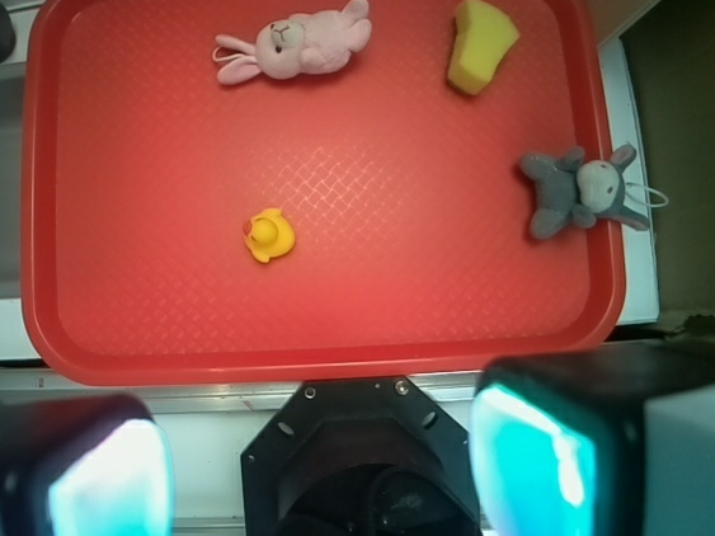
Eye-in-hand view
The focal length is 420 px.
In terms of distance to the camera, between pixel (561, 276) and pixel (459, 480) the larger belongs to pixel (561, 276).
The photo places the tray at pixel (321, 368) at a depth of 0.267m.
Taking depth into account, pixel (225, 313) and the tray at pixel (321, 368) are 0.075m apart.
By my estimate, pixel (461, 87) is 0.290m from the camera.
The 3D distance between pixel (423, 55) and pixel (459, 480) comes to 0.288m.
By my estimate, pixel (75, 261) is 0.268m from the camera.
From where the picture was taken, pixel (531, 287) is about 0.298m away.
As the crow flies, pixel (531, 287) to pixel (561, 276) is 0.024m.
